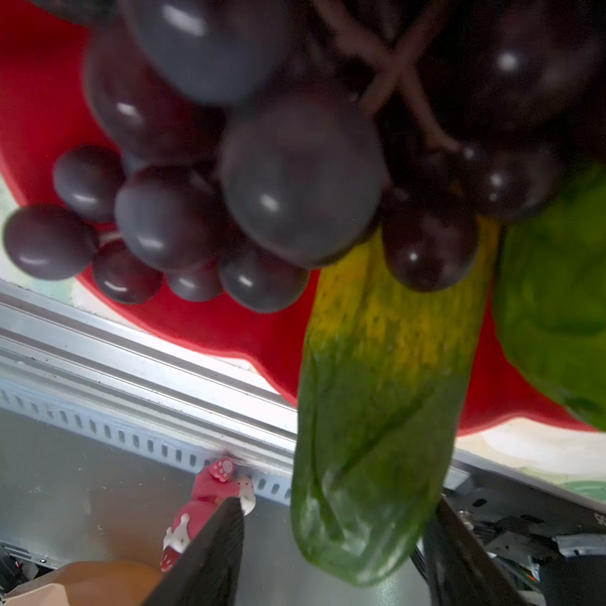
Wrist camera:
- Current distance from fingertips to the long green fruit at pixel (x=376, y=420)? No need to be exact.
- 3 cm
